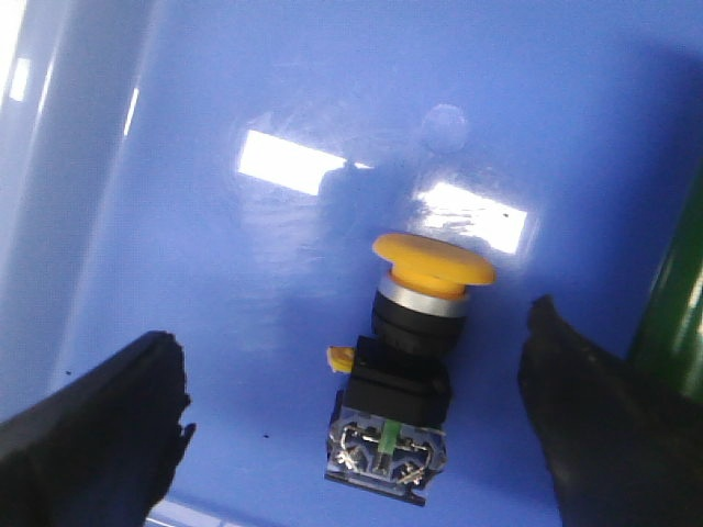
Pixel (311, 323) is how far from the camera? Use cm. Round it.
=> around 19 cm
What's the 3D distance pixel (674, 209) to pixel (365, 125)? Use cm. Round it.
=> around 11 cm
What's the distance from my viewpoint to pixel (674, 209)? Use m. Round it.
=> around 0.18 m
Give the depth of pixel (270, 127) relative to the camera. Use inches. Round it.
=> around 7 in
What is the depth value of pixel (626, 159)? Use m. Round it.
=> around 0.18 m
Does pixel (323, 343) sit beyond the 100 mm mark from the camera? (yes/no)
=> yes
